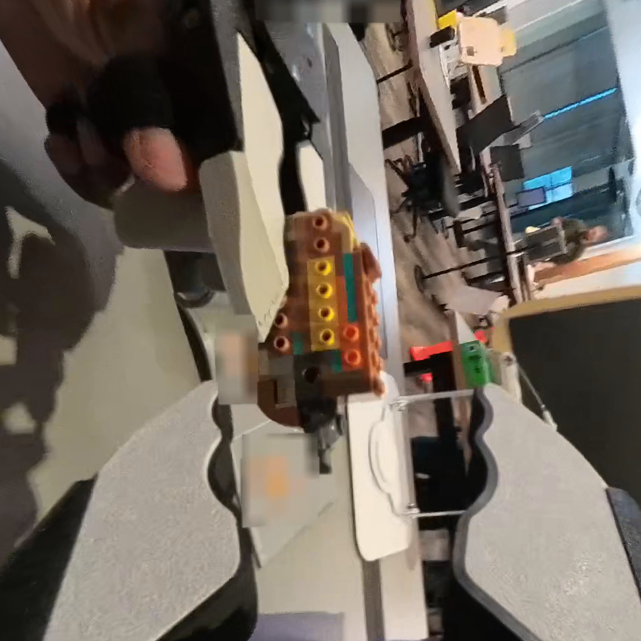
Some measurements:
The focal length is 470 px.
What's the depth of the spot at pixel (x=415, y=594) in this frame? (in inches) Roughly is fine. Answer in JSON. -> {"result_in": 21}
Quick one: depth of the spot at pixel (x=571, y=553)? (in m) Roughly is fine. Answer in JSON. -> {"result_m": 0.07}
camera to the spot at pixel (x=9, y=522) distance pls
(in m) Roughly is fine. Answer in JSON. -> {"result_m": 0.19}
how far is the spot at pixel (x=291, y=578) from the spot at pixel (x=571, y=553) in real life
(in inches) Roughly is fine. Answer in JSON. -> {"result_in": 13}
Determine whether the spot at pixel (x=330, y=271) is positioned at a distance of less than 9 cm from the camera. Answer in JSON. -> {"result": false}
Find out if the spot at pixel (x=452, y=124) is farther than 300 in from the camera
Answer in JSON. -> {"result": false}
